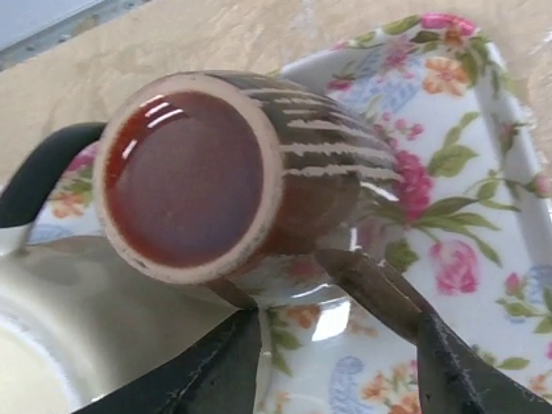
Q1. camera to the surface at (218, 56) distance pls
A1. roughly 21.1 cm

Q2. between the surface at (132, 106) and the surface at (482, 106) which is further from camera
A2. the surface at (482, 106)

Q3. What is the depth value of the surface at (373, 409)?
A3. roughly 19.6 cm

